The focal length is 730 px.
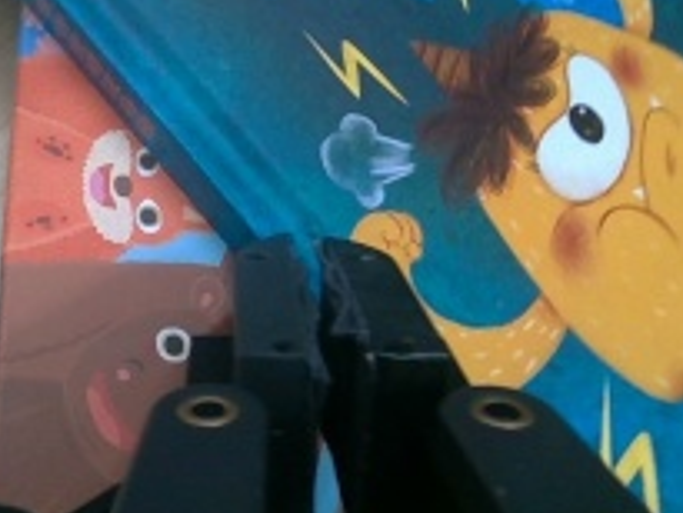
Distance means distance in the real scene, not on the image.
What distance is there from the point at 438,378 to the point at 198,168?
44 millimetres

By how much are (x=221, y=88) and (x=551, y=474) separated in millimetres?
68

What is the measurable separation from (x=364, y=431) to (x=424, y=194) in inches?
1.98

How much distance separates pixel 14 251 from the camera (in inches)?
3.84

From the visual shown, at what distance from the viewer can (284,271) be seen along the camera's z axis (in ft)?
0.294

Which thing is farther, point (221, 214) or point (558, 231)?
point (558, 231)

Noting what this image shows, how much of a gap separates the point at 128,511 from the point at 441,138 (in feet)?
0.282

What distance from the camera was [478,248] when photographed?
119 mm

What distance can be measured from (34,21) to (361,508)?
0.079 m

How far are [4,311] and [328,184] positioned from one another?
0.049 m

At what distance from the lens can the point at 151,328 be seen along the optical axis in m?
0.103

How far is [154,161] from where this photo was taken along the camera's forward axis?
105mm

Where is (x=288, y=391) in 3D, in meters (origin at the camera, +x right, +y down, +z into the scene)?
(-0.006, 0.014, 0.074)

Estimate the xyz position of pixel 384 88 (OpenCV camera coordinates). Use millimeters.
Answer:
(7, -28, 123)

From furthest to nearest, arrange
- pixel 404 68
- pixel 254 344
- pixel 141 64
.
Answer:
pixel 404 68
pixel 141 64
pixel 254 344

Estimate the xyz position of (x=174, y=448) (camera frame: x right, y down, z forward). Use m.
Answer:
(-0.015, 0.017, 0.063)

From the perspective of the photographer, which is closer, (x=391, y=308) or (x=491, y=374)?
(x=391, y=308)

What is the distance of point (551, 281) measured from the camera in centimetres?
12.5

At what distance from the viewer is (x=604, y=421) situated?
0.119m

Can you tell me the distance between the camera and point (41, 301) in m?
0.097

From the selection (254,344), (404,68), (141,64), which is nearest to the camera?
(254,344)

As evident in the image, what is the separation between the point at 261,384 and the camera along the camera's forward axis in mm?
73
